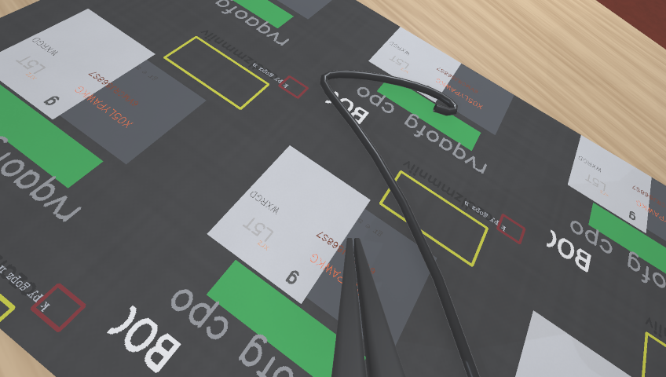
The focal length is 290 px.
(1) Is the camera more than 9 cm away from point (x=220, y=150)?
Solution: Yep.
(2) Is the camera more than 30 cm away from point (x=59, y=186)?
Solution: Nope.
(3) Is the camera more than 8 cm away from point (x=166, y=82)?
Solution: Yep.
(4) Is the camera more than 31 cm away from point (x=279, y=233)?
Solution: Nope.
